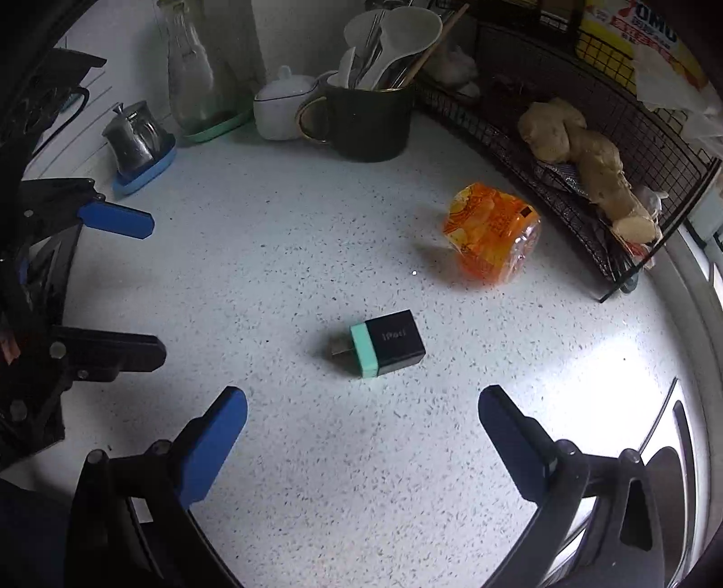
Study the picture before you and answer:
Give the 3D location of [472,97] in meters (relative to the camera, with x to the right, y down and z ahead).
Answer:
(0.136, -0.259, 0.249)

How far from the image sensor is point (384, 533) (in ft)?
0.395

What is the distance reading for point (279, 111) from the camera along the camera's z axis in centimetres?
24.0

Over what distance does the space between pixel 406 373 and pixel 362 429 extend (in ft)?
0.139

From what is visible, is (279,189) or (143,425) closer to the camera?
(143,425)

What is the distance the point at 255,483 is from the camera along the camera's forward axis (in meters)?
0.133

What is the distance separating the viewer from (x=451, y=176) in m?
0.242

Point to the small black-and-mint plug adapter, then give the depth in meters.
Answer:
[389, 351], 0.137 meters

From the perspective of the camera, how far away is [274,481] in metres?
0.134

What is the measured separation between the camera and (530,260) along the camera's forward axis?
20.1 cm

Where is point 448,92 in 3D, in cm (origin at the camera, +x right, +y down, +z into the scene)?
(10.6, -26.3, 25.2)

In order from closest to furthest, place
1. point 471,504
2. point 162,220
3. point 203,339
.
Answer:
point 471,504
point 203,339
point 162,220

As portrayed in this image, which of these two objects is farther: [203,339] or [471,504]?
[203,339]

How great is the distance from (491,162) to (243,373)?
1.028 ft

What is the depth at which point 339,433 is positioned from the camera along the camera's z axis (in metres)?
0.146

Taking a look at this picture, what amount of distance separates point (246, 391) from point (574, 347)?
0.794 ft

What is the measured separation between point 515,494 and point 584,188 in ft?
0.829

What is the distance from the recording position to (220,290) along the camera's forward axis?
18.4 cm
